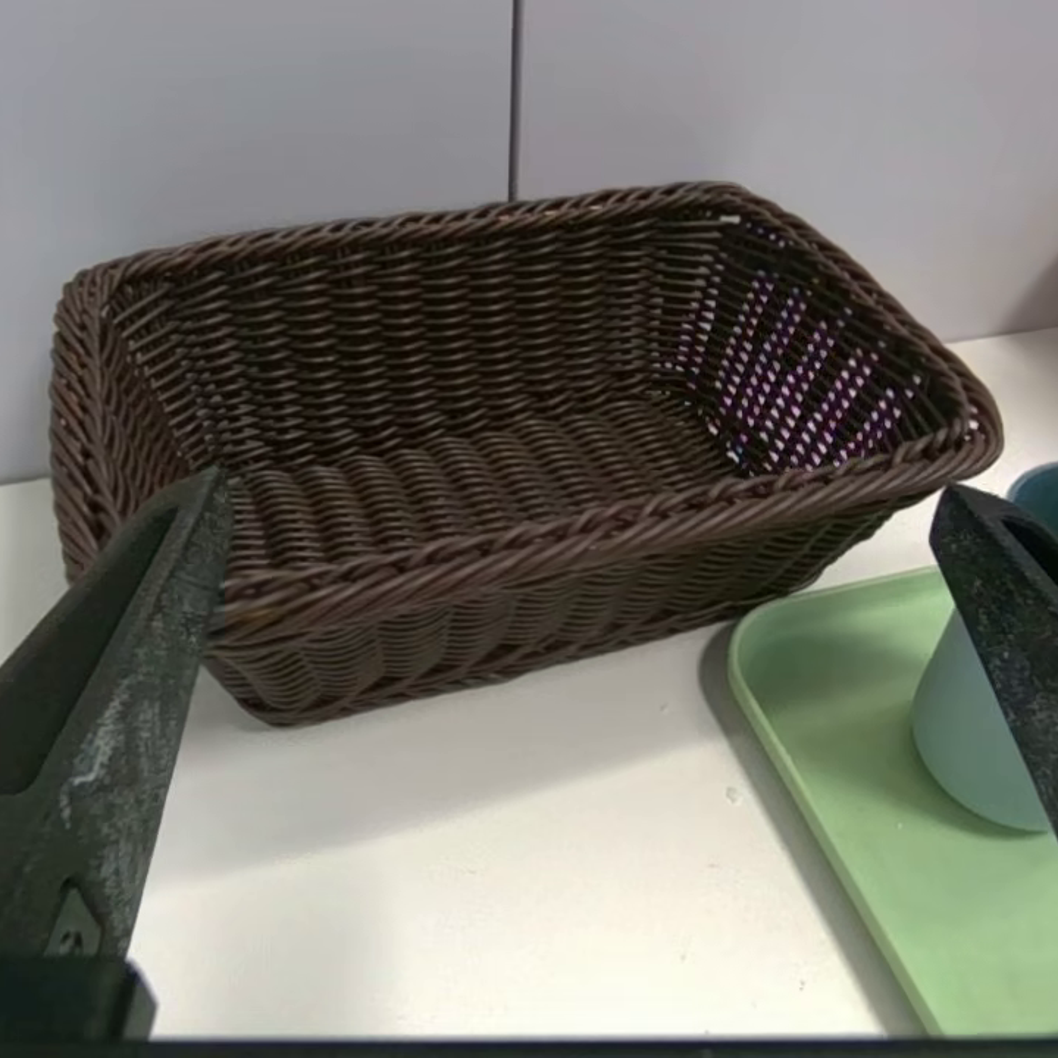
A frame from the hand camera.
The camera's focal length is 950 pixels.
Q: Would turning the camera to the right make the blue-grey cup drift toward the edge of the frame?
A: no
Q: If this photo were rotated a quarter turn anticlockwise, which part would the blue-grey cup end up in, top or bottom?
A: top
